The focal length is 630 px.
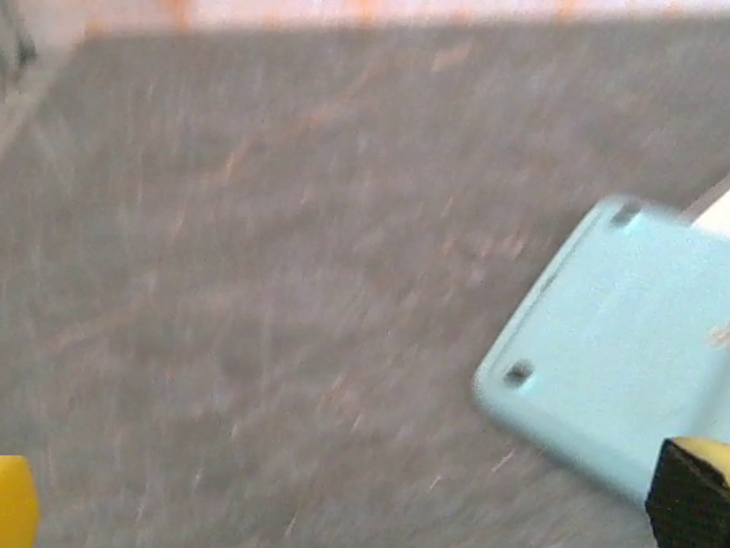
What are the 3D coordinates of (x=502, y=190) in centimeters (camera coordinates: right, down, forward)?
(7.1, -4.3, 32.6)

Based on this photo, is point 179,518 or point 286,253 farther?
point 286,253

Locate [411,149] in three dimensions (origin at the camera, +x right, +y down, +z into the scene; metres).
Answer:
(0.026, -0.070, 0.351)

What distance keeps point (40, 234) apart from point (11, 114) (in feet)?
0.461

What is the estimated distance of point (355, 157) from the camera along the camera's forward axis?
1.142 ft

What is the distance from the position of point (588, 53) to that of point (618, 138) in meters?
0.088

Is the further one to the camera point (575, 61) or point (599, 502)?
point (575, 61)

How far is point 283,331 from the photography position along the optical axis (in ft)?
0.904

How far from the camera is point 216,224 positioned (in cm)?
32.1

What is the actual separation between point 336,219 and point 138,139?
0.144 meters

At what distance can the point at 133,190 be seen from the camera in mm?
341

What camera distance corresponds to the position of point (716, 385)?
0.709ft

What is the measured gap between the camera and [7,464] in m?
0.090

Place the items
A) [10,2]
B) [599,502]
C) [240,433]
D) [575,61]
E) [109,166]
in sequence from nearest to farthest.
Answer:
[599,502]
[240,433]
[109,166]
[575,61]
[10,2]

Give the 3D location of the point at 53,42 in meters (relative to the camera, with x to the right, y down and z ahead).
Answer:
(-0.251, -0.186, 0.482)

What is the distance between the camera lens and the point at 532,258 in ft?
0.971

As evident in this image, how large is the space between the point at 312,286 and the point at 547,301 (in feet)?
0.338

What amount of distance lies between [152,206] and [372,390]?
0.532ft

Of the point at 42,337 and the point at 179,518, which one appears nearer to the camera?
the point at 179,518

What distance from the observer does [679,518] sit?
3.61 inches

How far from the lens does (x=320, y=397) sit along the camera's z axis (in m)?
0.255

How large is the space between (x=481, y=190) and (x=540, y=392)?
0.413 ft

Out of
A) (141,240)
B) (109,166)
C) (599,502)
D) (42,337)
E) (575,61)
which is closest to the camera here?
(599,502)
